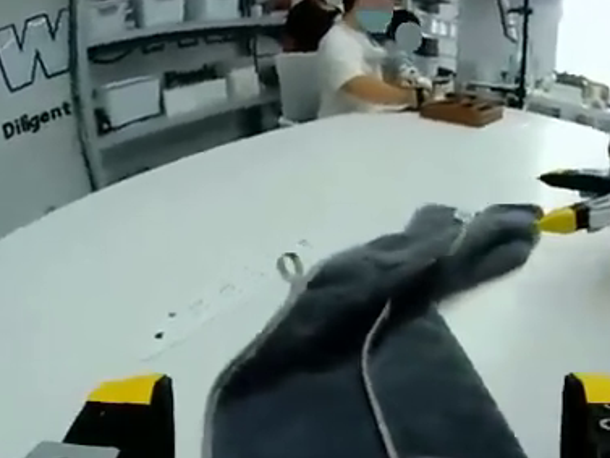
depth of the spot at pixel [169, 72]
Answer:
The camera is separated from the spot at pixel [169, 72] by 2278 mm.
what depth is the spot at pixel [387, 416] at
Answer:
From the look of it, the spot at pixel [387, 416] is 231 mm from the camera.
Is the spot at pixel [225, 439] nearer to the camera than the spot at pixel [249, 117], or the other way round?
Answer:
Comparing the spot at pixel [249, 117] with the spot at pixel [225, 439], the nearer to the camera is the spot at pixel [225, 439].
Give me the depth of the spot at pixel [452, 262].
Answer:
From where the picture was taken, the spot at pixel [452, 262] is about 333 mm away.
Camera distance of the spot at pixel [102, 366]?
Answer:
The distance from the camera to the spot at pixel [102, 366] is 297 mm.
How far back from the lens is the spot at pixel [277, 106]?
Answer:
The camera is separated from the spot at pixel [277, 106] by 2995 mm.
